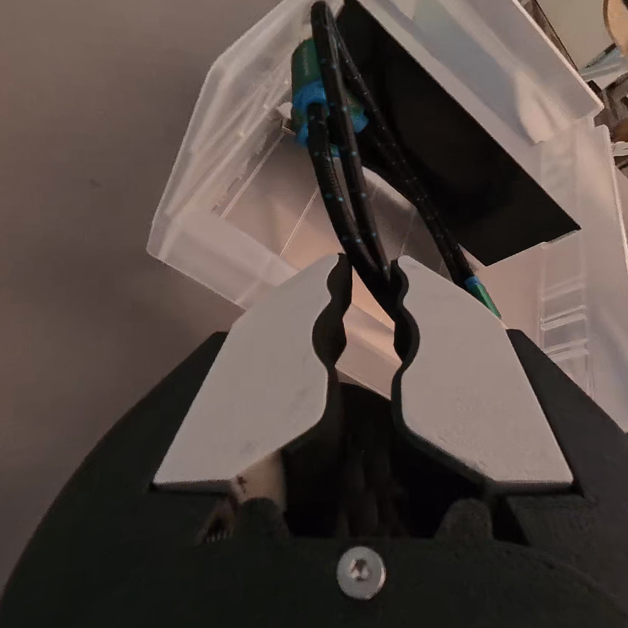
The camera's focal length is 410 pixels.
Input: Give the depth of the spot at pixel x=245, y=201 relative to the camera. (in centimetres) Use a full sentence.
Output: The distance between the lens and the spot at pixel x=245, y=201 is 21.7 centimetres.
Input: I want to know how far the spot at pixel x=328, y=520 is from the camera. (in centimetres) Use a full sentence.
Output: The spot at pixel x=328, y=520 appears at a camera distance of 16.7 centimetres.
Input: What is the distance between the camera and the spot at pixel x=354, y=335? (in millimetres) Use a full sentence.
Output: The spot at pixel x=354, y=335 sits 165 millimetres from the camera.
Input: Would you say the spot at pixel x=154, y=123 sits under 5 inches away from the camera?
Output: No
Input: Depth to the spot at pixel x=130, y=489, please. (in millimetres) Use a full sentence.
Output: The depth of the spot at pixel x=130, y=489 is 70 millimetres.
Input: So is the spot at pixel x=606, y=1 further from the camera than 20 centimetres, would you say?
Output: Yes
